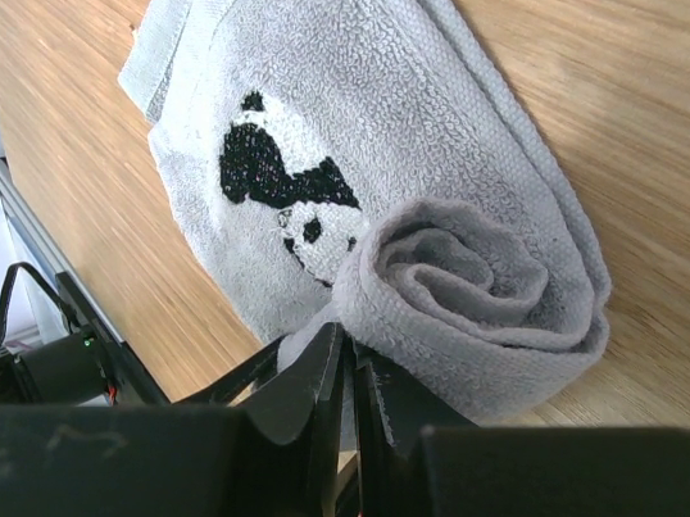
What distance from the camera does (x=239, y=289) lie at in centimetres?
19.0

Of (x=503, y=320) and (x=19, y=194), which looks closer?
(x=503, y=320)

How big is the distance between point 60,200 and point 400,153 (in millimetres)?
400

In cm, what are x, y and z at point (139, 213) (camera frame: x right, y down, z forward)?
(-12.5, -2.7, 30.7)

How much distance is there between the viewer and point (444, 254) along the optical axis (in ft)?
0.398

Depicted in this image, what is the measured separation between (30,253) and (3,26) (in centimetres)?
29.2

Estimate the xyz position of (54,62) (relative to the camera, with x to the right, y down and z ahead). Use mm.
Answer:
(-188, -127, 331)

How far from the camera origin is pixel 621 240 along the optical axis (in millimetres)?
104

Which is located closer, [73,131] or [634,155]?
[634,155]

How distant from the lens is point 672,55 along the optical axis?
0.088 meters

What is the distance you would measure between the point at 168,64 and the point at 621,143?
0.161 metres

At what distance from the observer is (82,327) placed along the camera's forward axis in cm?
45.9

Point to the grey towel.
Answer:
(367,222)

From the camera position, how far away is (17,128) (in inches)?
18.43

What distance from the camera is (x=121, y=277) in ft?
1.237

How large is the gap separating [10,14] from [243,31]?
0.323m

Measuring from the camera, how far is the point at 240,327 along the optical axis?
0.830 feet

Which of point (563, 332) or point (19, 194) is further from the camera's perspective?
point (19, 194)
